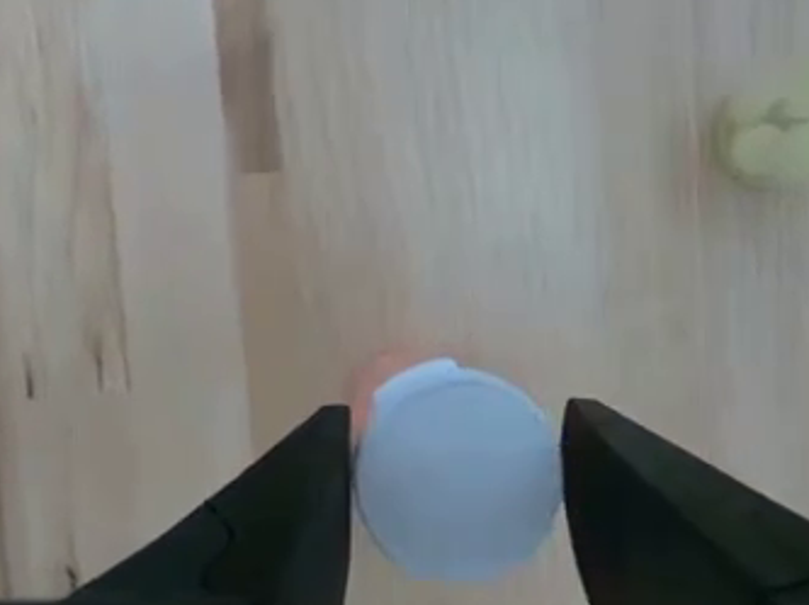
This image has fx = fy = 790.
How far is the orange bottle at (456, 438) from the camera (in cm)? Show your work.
Real size ~ 2.8 cm
Opposite edges: (456, 360), (456, 579)
Size in the image = 579 - 360 = 219 px
Depth = focal length * real size / size in the image = 790 * 2.8 / 219 = 10.1 cm
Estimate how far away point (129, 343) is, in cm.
30.0
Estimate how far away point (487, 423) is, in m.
0.099
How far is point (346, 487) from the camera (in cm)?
9.3
